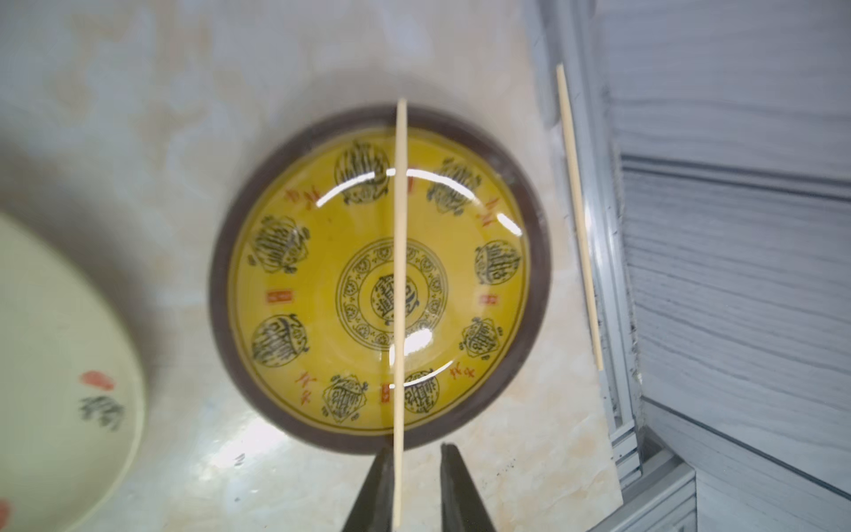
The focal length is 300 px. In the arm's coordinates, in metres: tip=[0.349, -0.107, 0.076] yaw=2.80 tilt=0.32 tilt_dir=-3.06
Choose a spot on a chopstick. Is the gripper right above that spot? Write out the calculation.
Chopstick: pixel (399, 230)
Going straight down, the gripper lands at: (387, 350)
Offset right in the picture ≈ 0.006 m
Offset up in the picture ≈ 0.056 m
Picture right, in the arm's axes = (cos(yaw), sin(yaw)) = (cos(2.80), sin(2.80)) = (-0.942, 0.335)
Picture up, in the arm's axes = (-sin(yaw), cos(yaw)) = (-0.335, -0.942)
Move = offset right * picture right + offset up * picture up = 0.006 * (-0.942, 0.335) + 0.056 * (-0.335, -0.942) = (-0.024, -0.051) m
New position = tip + move = (0.349, -0.107) + (-0.024, -0.051) = (0.325, -0.158) m
Distance to move = sqrt((-0.024)^2 + (-0.051)^2) = 0.056 m
Lined up (within 0.02 m)? 0.056 >= 0.02, so no
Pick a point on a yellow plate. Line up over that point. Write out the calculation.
Yellow plate: pixel (322, 294)
Going straight down, the gripper lands at: (387, 350)
Offset right in the picture ≈ -0.028 m
Offset up in the picture ≈ 0.030 m
Picture right, in the arm's axes = (cos(yaw), sin(yaw)) = (cos(2.80), sin(2.80)) = (-0.942, 0.335)
Picture up, in the arm's axes = (-sin(yaw), cos(yaw)) = (-0.335, -0.942)
Move = offset right * picture right + offset up * picture up = -0.028 * (-0.942, 0.335) + 0.030 * (-0.335, -0.942) = (0.016, -0.038) m
New position = tip + move = (0.349, -0.107) + (0.016, -0.038) = (0.365, -0.145) m
Distance to move = sqrt(0.016^2 + (-0.038)^2) = 0.041 m
Lined up already (within 0.02 m)? 0.041 >= 0.02, so no
